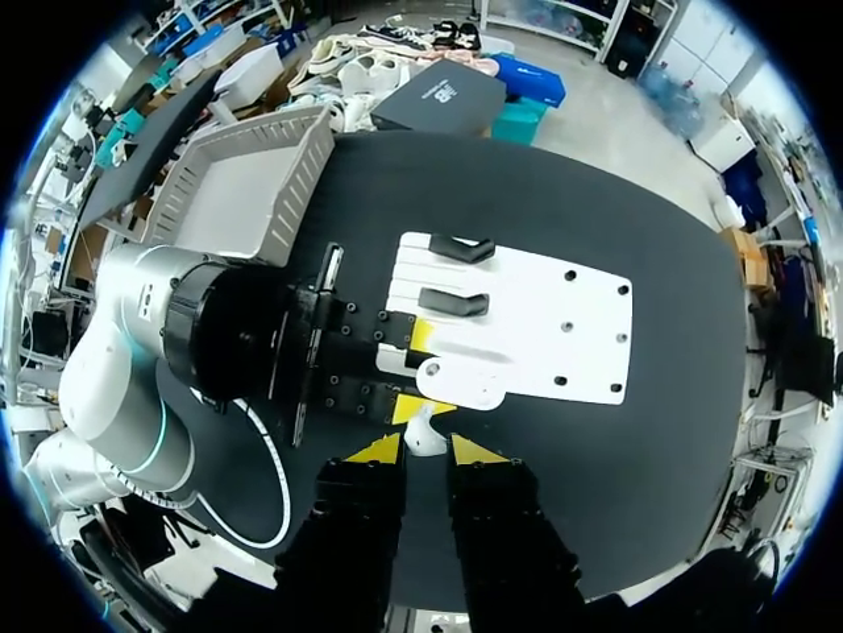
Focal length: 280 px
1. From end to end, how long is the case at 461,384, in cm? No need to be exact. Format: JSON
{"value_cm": 5}
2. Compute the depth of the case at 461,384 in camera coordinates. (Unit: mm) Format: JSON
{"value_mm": 148}
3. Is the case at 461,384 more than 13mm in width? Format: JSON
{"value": true}
